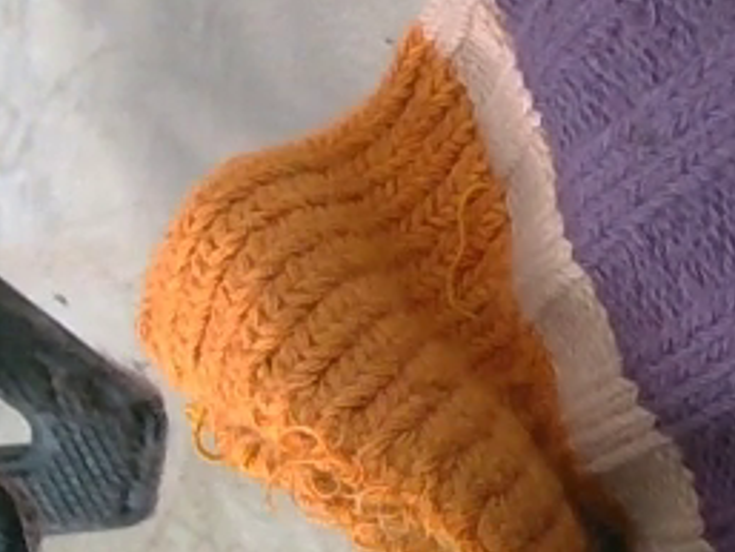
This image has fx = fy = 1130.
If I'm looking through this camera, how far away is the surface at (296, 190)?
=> In camera coordinates, the surface at (296, 190) has a depth of 92 mm.
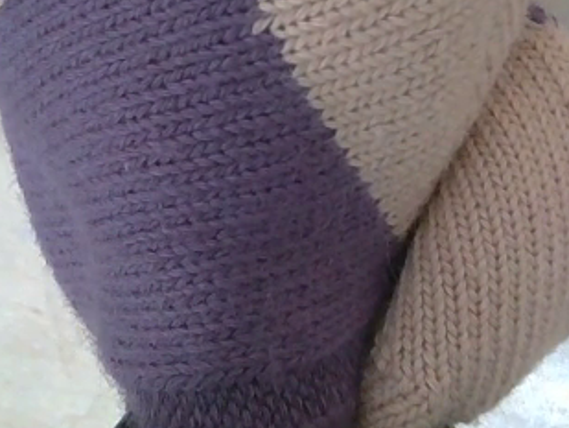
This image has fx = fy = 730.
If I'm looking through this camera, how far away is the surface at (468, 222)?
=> In camera coordinates, the surface at (468, 222) has a depth of 67 mm.
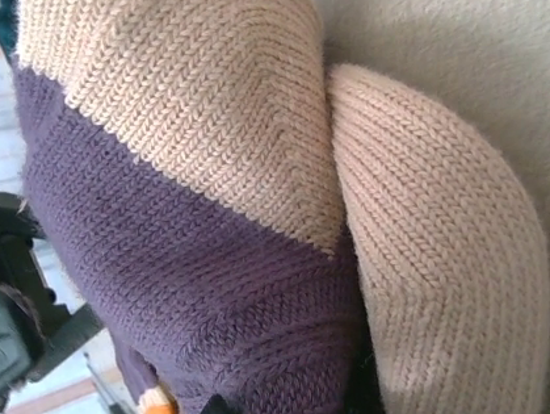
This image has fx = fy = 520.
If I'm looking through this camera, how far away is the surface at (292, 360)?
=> In camera coordinates, the surface at (292, 360) has a depth of 72 mm.
